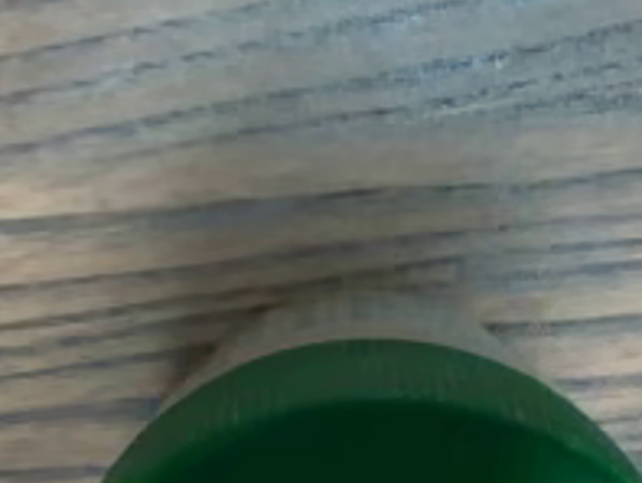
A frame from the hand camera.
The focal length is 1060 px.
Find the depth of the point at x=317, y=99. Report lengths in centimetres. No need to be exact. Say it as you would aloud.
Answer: seventeen centimetres
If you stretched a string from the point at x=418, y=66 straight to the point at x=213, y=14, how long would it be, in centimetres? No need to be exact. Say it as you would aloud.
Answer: three centimetres
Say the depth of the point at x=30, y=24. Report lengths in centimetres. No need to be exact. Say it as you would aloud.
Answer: seventeen centimetres
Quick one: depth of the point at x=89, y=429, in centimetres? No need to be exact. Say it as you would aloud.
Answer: seventeen centimetres
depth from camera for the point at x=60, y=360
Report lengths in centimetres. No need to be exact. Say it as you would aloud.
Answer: seventeen centimetres
